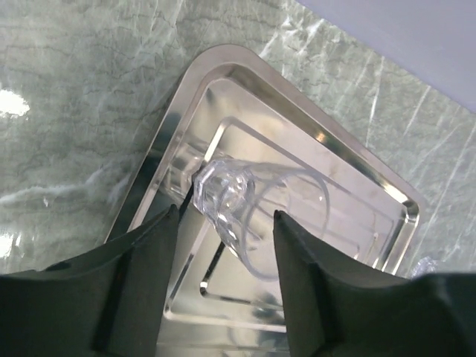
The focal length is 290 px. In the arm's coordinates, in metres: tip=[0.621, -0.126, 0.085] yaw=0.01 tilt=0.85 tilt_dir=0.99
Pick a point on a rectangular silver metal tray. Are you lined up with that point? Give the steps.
Rectangular silver metal tray: pixel (233, 108)
Going straight down, the gripper lands at: (182, 190)
Gap right in the image: about 0.038 m
Gap up in the image: about 0.056 m
Image right, in the arm's axes = (cos(yaw), sin(yaw)) = (cos(0.01), sin(0.01)) = (1.000, 0.010)
Image up, in the arm's axes = (-sin(yaw), cos(yaw)) = (-0.010, 1.000)
Move = gap right * image right + gap up * image up = 0.038 * (1.000, 0.010) + 0.056 * (-0.010, 1.000) = (0.037, 0.056) m
Goal = tip + move = (0.621, -0.126) + (0.037, 0.056) = (0.658, -0.070) m
Length of the move = sqrt(0.037^2 + 0.056^2) = 0.067 m
Lined up (within 0.02 m)? 0.067 >= 0.02, so no
